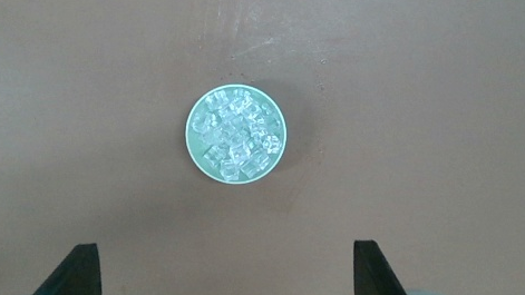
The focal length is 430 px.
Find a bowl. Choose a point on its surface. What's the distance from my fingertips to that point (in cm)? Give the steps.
Where the fingertips would meet: at (227, 249), depth ≈ 16.4 cm
Bowl: at (194, 117), depth ≈ 57.7 cm
Forward = object depth - fingertip depth = 57.7 - 16.4 = 41.3 cm
Right of the fingertips ≈ -7.1 cm
Down from the fingertips ≈ -2.7 cm
Distance = √(forward² + right² + down²) = √(41.3² + (-7.1)² + (-2.7)²) = 42.0 cm
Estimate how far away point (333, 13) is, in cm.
61.1
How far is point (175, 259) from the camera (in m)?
0.65
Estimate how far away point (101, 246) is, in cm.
64.6
